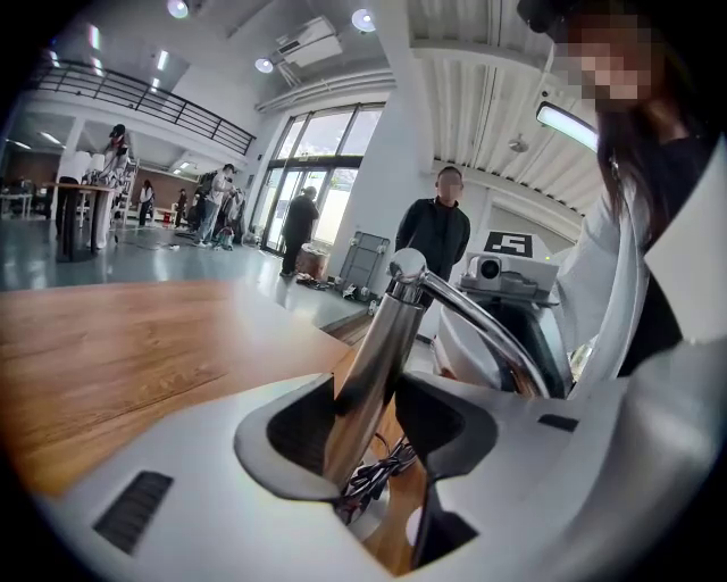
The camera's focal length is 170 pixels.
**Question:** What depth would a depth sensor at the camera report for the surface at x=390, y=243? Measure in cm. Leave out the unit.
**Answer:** 280

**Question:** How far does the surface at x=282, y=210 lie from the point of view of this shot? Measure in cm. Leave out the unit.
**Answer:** 418

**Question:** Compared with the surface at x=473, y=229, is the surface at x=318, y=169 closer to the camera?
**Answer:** no

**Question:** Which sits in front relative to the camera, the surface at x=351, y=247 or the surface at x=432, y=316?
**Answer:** surface at x=432, y=316

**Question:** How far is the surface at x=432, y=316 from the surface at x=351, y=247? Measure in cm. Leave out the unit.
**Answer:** 181

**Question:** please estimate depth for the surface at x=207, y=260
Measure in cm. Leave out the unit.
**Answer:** 213

